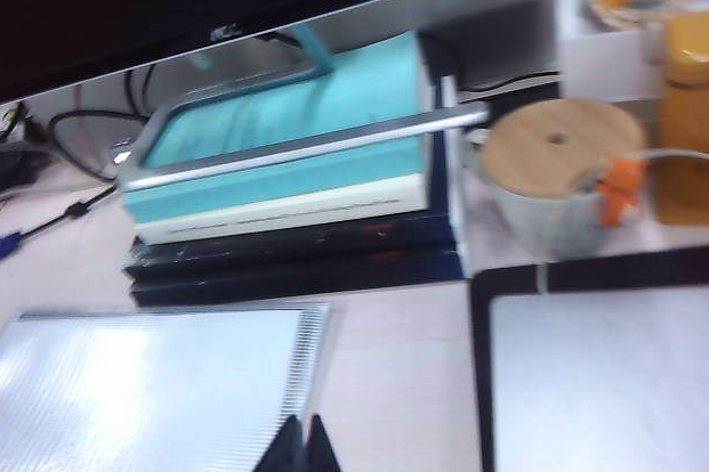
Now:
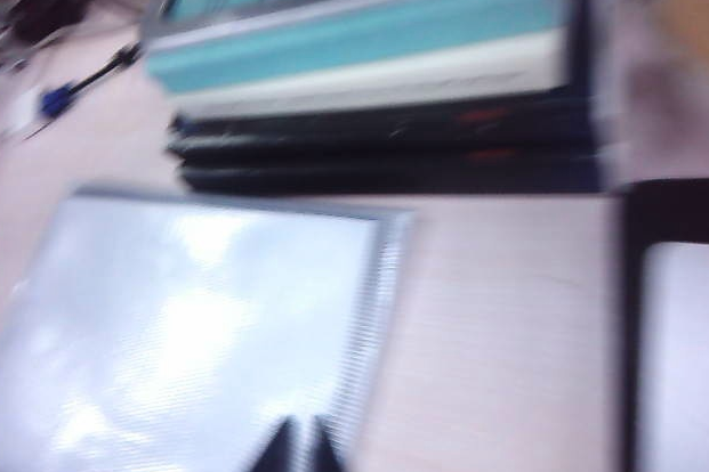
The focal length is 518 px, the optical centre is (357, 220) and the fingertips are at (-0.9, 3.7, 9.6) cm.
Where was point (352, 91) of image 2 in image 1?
[284, 216]
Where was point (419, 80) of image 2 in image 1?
[332, 206]
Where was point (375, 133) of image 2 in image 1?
[301, 243]
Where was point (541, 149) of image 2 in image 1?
[419, 249]
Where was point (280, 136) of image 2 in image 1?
[226, 251]
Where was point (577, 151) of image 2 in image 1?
[442, 248]
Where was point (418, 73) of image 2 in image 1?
[332, 201]
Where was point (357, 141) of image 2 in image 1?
[287, 250]
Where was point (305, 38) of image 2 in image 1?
[254, 176]
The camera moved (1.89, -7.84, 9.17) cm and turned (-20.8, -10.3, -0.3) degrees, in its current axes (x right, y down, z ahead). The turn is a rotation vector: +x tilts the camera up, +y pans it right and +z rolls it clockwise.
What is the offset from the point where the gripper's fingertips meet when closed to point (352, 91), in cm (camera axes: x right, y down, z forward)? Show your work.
In image 1: (284, 216)
Lens distortion: small
Without the rotation = (284, 216) rotated by (20.8, 10.3, 0.3) degrees = (377, 19)
Parallax in y = 19 − 91 = -72 px
Pixels from centre = 19 − 220 = -201 px
Depth = (focal length × move down − pixels from centre × move ahead) / parallax = (518 × (-7.84) − (-201) × 9.17) / (-72) = (-4061.12 − (-1843.17)) / (-72) = -2217.95 / (-72) = 30.8 cm
Right of the camera = (x − centre x) × depth / focal length = (352 − 357) × 30.8 / 518 = -0.3 cm
Down from the camera = (y − centre y) × depth / focal length = (91 − 220) × 30.8 / 518 = -7.7 cm
From the fingertips = (right, down, depth) − fingertips = (-0.3, -7.7, 30.8) − (-0.9, 3.7, 9.6) = (0.6, -11.4, 21.2) cm
Between the fingers? no
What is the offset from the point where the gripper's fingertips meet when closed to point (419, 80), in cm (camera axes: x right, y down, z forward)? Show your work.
In image 1: (332, 206)
Lens distortion: small
Without the rotation = (332, 206) rotated by (20.8, 10.3, 0.3) degrees = (429, 6)
Parallax in y = 6 − 80 = -74 px
Pixels from centre = 6 − 220 = -214 px
Depth = (focal length × move down − pixels from centre × move ahead) / parallax = (518 × (-7.84) − (-214) × 9.17) / (-74) = (-4061.12 − (-1962.38)) / (-74) = -2098.74 / (-74) = 28.4 cm
Right of the camera = (x − centre x) × depth / focal length = (419 − 357) × 28.4 / 518 = 3.4 cm
Down from the camera = (y − centre y) × depth / focal length = (80 − 220) × 28.4 / 518 = -7.7 cm
From the fingertips = (right, down, depth) − fingertips = (3.4, -7.7, 28.4) − (-0.9, 3.7, 9.6) = (4.3, -11.4, 18.8) cm
Between the fingers? no
